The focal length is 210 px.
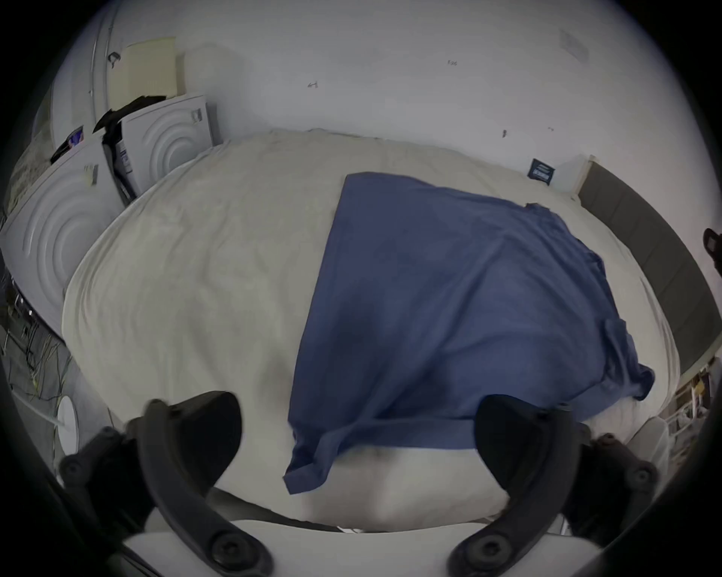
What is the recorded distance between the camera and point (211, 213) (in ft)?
1.035

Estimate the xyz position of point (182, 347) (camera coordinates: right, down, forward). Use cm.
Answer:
(-18.5, 6.0, 16.7)

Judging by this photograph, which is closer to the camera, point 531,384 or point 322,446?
point 322,446

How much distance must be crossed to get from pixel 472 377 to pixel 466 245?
0.201m

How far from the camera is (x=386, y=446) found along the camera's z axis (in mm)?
136

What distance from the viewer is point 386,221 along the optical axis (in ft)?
1.032

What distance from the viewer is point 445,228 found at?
1.044 feet

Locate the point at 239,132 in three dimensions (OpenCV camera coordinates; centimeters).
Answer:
(-72.0, -93.2, 90.7)

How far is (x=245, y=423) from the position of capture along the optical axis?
0.136 metres

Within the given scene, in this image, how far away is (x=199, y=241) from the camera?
26.7 cm

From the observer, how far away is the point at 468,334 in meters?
0.201

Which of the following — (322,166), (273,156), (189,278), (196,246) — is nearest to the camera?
(189,278)

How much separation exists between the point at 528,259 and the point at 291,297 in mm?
379

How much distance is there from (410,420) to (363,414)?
0.125 feet

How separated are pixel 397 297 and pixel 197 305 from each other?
0.746 feet

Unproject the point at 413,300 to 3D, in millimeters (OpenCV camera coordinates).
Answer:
(56, 11, 225)

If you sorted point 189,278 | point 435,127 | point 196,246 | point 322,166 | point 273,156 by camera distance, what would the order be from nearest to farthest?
point 189,278
point 196,246
point 322,166
point 273,156
point 435,127

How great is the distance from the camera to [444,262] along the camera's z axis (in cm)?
26.8

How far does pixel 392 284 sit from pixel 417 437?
0.513 feet

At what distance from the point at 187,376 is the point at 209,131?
1.338 m

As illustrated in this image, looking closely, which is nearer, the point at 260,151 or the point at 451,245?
the point at 451,245

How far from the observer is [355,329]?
0.198 m

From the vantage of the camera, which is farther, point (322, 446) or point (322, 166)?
point (322, 166)
